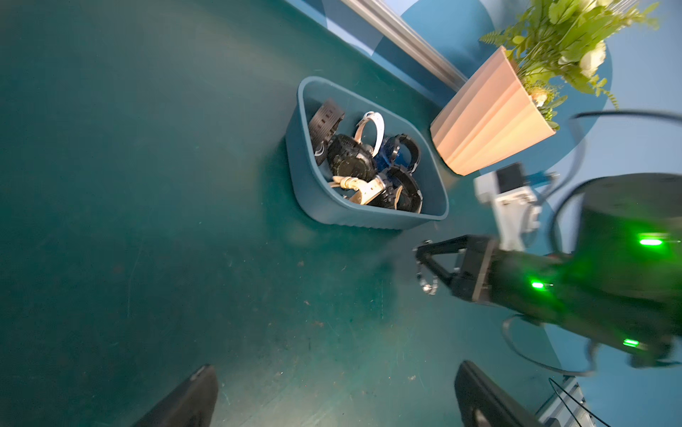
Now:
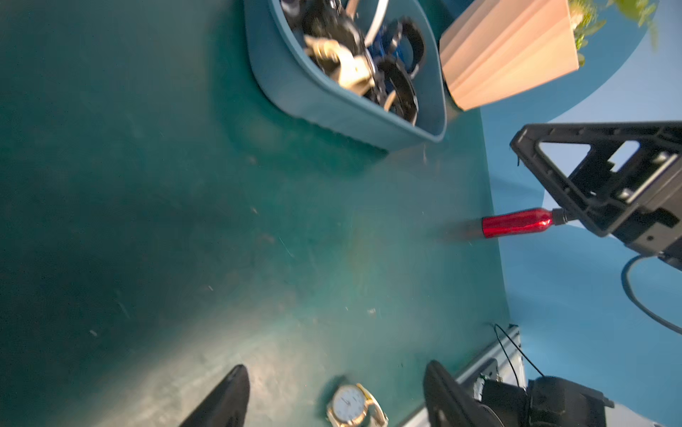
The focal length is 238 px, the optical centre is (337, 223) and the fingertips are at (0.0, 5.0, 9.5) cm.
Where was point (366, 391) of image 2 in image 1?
out of view
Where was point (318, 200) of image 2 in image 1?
[352, 284]
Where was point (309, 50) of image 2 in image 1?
[336, 183]
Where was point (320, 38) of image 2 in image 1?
[344, 176]
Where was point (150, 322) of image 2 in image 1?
[244, 408]
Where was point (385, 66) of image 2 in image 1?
[391, 171]
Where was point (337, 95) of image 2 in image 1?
[359, 210]
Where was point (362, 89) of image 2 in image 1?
[376, 195]
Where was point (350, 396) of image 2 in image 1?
out of view
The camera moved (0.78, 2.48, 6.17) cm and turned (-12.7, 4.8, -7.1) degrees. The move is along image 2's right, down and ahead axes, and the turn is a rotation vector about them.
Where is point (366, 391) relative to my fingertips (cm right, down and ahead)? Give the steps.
In image 1: out of view, so can't triangulate
Estimated depth ≈ 21.4 cm
Right of the camera ≈ 2.6 cm
Down from the camera ≈ 14.1 cm
Offset = (right, down, depth) - fingertips = (2.6, 14.1, 21.4) - (0.0, 5.0, 9.5) = (2.6, 9.1, 11.9) cm
Between the fingers? no
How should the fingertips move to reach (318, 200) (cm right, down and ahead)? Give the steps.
In image 1: (352, 284)
Lens distortion: small, but non-square pixels can throw off triangulation
Estimated depth ≈ 23.1 cm
Right of the camera = (x - centre x) * depth / focal length = (318 - 337) * 23.1 / 238 = -1.8 cm
Down from the camera = (y - centre y) * depth / focal length = (200 - 223) * 23.1 / 238 = -2.2 cm
Offset = (right, down, depth) - fingertips = (-1.8, -2.2, 23.1) - (0.0, 5.0, 9.5) = (-1.8, -7.2, 13.6) cm
Between the fingers? no
